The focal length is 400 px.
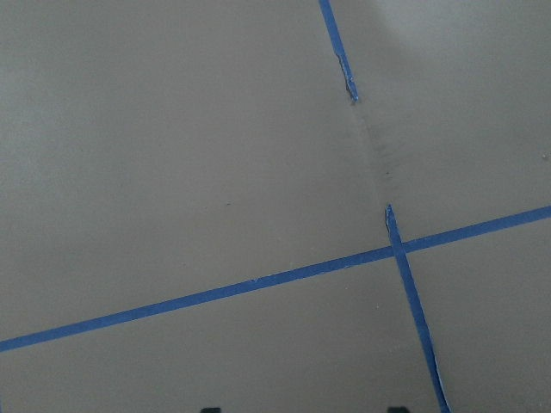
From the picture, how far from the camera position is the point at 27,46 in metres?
0.439

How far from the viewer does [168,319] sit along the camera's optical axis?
0.377 meters

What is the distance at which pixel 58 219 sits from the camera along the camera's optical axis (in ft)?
1.324

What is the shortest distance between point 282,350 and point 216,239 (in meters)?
0.119

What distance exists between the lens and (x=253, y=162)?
0.391m

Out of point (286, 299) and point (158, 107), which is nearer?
point (286, 299)

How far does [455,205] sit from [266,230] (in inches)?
6.89

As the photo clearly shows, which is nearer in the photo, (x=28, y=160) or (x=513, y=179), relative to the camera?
(x=513, y=179)

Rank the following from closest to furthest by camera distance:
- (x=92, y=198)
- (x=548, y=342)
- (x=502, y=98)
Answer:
(x=548, y=342) < (x=502, y=98) < (x=92, y=198)

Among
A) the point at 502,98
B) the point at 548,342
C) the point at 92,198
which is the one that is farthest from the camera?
the point at 92,198

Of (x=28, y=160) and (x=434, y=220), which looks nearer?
(x=434, y=220)

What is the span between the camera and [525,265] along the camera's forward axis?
1.150ft

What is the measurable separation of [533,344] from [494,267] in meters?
0.071

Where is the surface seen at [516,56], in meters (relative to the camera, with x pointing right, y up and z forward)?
(0.230, 0.145, 0.380)

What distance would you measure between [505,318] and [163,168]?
34.4cm

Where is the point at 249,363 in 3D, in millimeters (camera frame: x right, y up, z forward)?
(-24, -140, 363)

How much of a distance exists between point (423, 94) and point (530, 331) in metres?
0.233

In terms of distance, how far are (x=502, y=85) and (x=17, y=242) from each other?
0.500 metres

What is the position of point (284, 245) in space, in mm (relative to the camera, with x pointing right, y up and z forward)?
(8, -35, 376)

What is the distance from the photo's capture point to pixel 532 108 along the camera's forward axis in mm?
371

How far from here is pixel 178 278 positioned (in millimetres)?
382

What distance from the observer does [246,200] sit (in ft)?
1.266

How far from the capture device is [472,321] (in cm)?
34.8
